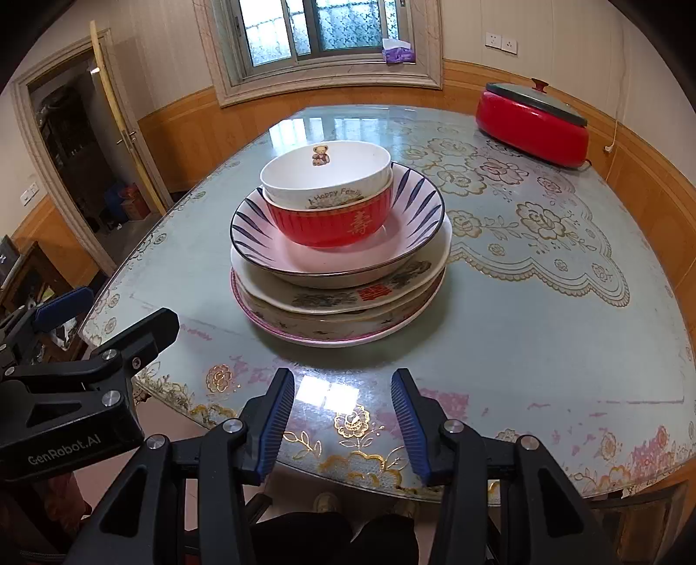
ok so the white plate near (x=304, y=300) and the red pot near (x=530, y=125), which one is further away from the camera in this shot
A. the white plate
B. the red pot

B.

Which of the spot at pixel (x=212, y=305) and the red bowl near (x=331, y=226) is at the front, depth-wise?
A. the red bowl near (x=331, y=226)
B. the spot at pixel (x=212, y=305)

A.

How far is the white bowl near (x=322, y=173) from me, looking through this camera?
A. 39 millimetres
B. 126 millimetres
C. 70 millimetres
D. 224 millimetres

D.

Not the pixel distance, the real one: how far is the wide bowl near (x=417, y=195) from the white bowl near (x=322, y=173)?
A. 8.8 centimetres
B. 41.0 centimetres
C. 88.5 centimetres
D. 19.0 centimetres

A.

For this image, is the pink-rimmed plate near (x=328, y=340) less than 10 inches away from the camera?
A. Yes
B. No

A.

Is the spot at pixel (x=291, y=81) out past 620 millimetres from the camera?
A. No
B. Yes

B.

